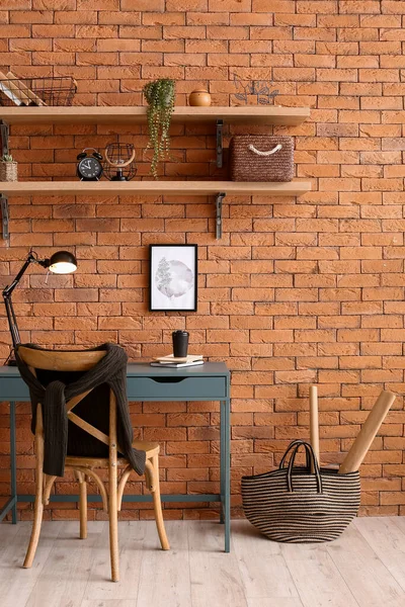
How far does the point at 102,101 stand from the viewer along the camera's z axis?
3848 mm

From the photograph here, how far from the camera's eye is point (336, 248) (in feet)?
12.8

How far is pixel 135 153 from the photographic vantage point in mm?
3834

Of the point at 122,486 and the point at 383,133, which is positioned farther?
the point at 383,133

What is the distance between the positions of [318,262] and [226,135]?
83 cm

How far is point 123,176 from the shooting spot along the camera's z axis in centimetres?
370

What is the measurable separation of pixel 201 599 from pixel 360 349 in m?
1.63

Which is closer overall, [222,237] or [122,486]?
[122,486]

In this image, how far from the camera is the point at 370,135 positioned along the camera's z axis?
3.89 m

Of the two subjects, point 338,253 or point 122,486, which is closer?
point 122,486

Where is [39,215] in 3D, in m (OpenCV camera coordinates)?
(-0.85, -0.46, 3.87)

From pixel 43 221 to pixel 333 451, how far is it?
77.1 inches

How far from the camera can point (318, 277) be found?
12.8 ft

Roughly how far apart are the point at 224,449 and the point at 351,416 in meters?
0.73

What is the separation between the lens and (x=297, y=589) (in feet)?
9.61

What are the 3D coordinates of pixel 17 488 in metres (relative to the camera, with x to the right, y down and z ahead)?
(-0.97, 0.97, 3.88)

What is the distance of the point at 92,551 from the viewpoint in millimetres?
3387

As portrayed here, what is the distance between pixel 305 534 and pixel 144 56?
2533 millimetres

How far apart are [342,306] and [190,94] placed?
1.35m

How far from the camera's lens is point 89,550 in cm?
340

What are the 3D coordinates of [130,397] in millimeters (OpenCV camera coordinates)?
(-328, 425, 3344)
